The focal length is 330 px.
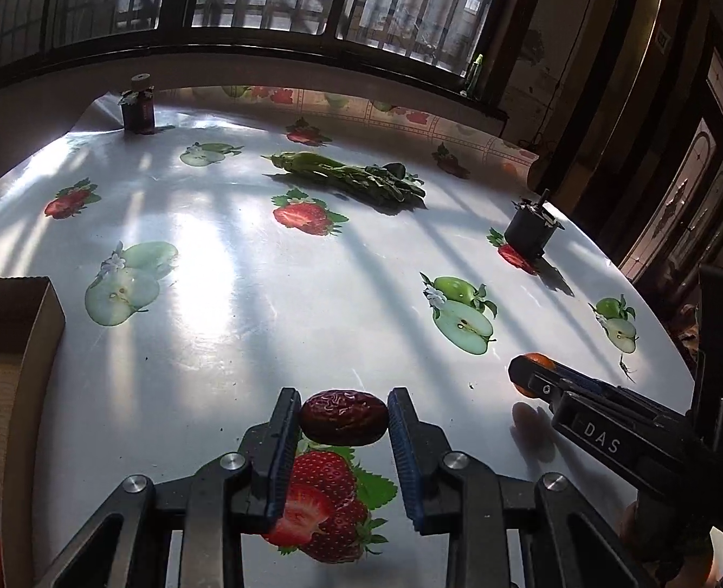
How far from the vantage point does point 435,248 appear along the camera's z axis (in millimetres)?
345

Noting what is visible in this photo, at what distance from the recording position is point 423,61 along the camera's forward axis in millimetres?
1103

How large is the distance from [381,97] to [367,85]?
2.83 inches

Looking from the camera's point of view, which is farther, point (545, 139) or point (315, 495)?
point (545, 139)

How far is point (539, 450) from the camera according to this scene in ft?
0.636

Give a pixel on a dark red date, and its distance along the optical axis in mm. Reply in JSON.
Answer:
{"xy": [344, 417], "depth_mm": 109}

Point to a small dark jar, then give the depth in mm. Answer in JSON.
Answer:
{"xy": [139, 107], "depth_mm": 389}

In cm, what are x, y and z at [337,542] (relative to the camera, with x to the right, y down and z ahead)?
(-1.0, 11.8, 12.7)

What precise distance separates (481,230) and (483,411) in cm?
27.9

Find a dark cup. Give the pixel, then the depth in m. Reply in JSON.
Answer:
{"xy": [530, 229], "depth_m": 0.388}

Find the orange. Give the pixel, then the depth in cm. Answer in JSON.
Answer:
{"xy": [538, 361], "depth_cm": 19.2}

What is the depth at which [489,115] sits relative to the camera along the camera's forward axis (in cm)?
117.6

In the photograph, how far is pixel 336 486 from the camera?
0.148 metres

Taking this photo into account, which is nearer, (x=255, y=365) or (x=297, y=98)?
(x=255, y=365)

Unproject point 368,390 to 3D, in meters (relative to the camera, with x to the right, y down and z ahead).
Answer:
(0.004, 0.058, 0.197)

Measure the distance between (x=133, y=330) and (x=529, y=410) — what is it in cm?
28.5

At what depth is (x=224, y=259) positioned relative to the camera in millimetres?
245

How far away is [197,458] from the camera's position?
13.7 cm

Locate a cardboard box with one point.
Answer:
(28,334)

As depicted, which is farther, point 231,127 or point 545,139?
point 545,139

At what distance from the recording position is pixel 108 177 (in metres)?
0.295

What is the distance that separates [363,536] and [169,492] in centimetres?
11.2
